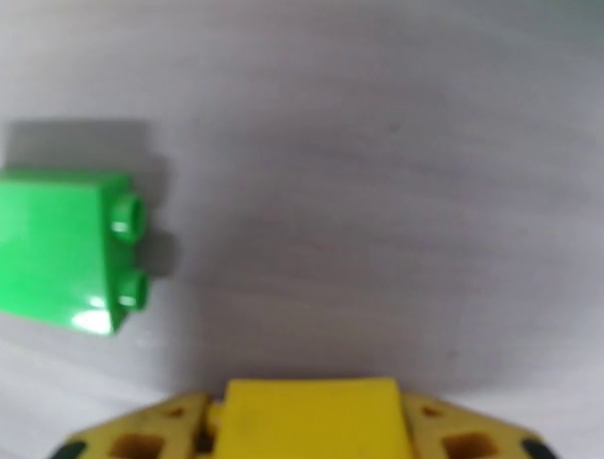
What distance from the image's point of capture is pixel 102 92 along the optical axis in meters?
0.08

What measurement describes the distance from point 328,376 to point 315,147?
0.06 meters

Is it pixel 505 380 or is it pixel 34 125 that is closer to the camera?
pixel 34 125

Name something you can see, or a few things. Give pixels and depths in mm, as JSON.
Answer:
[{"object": "loose green square brick", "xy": [53, 249], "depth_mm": 72}, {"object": "glossy yellow studded plastic brick", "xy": [310, 428], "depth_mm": 74}]

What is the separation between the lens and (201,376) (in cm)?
9.8

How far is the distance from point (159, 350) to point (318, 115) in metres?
0.07

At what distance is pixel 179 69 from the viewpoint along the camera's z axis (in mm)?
76

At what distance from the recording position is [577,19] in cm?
7.0

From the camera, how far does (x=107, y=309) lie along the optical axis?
2.99 inches

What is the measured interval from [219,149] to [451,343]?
0.07 m

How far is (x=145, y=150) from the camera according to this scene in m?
0.08

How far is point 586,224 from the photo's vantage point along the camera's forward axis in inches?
3.38

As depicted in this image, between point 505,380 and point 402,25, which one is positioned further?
point 505,380

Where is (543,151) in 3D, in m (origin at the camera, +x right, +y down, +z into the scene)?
(0.055, -0.017, 0.080)

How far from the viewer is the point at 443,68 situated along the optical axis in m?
0.08

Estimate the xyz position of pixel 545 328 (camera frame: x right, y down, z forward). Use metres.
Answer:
(0.065, 0.028, 0.095)

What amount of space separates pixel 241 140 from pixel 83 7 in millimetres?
48
